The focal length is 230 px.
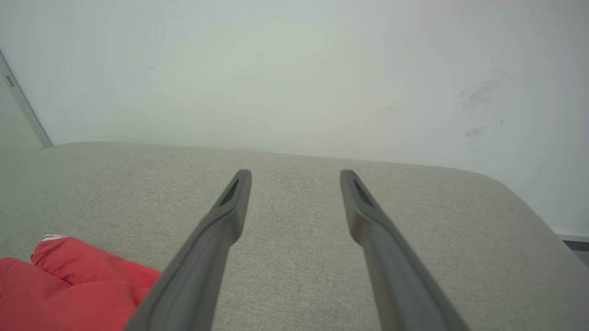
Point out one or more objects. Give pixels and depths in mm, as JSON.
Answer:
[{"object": "garment", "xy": [69, 285], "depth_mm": 209}]

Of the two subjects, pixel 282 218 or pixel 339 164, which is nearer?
pixel 282 218

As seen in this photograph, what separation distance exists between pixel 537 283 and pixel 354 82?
0.468 metres

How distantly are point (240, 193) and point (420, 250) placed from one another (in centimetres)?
26.3

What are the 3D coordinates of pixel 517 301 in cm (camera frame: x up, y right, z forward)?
(-14.0, 22.8, 21.5)

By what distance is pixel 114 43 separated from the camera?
60.5 cm

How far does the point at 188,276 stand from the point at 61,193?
0.475m

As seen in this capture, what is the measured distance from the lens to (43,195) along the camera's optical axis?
0.361 metres

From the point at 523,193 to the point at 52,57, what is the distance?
145.8 centimetres

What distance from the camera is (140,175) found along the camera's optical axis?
1.332 feet

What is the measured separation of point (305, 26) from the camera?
50.2 cm

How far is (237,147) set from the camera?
27.20 inches

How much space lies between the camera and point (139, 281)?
0.748 ft

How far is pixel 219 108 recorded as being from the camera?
0.640 metres

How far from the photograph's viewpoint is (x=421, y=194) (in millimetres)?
358

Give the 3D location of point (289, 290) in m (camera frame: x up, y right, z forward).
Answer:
(-0.128, -0.005, 0.227)

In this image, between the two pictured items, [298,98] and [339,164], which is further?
[298,98]

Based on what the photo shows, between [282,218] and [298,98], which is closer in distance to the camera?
[282,218]
